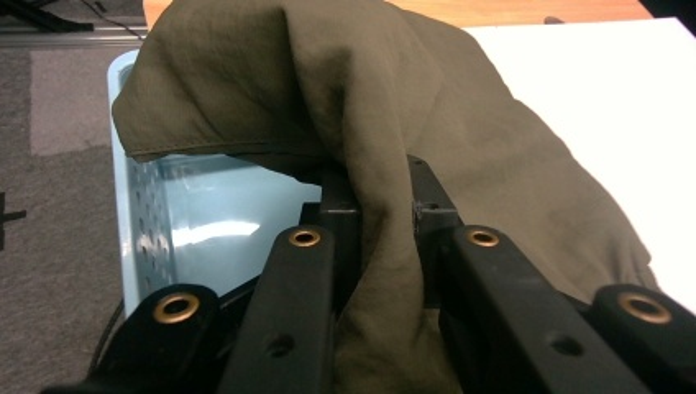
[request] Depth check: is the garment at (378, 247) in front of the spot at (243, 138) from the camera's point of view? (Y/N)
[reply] Y.
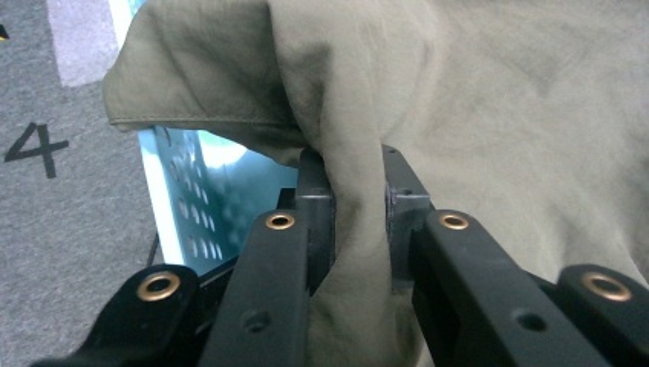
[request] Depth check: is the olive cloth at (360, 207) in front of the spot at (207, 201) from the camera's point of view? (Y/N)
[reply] Y.
